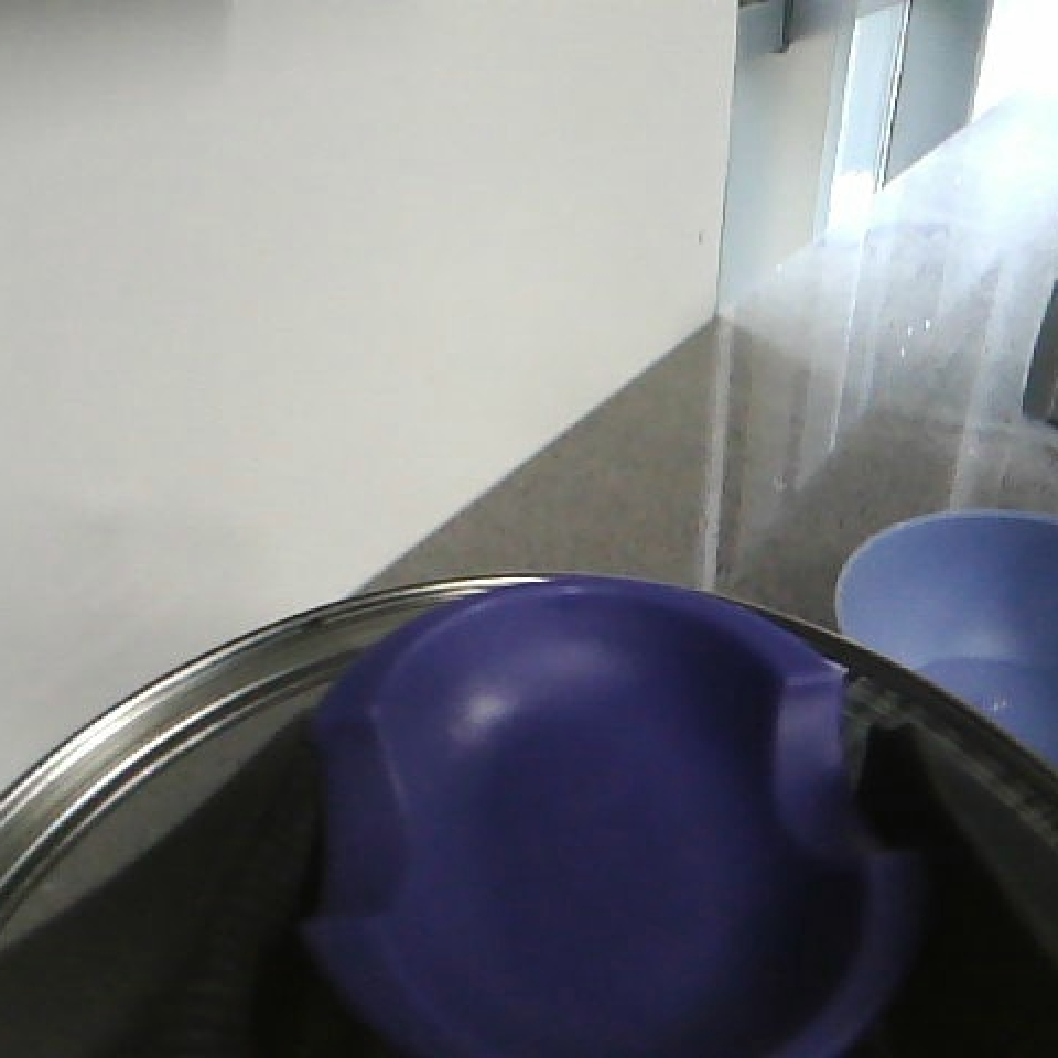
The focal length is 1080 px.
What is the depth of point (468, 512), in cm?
56.1
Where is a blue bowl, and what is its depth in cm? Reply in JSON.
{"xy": [602, 849], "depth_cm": 11.1}
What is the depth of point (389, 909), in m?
0.097
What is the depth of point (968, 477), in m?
0.606
